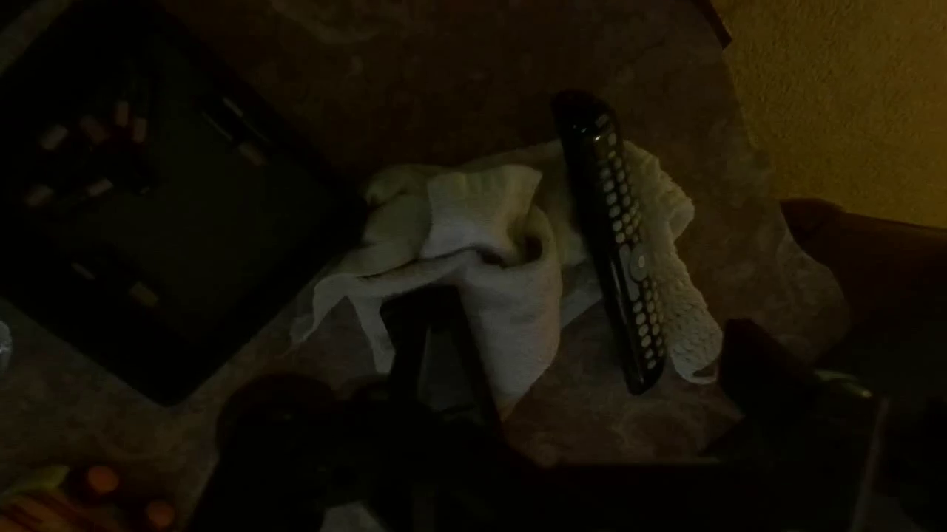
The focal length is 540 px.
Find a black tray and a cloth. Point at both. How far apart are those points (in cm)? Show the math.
Black tray: at (170, 380), depth ~ 32.3 cm
Cloth: at (511, 311), depth ~ 31.6 cm
Gap in the image plane ~ 20.7 cm
Depth gap = 32.3 - 31.6 = 0.7 cm
Straight-line distance = sqrt(gap in the image plane**2 + depth gap**2) = sqrt(20.7**2 + 0.7**2) = 20.7 cm
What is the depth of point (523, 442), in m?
0.419
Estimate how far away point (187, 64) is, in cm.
30.9
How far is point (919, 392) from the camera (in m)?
0.399
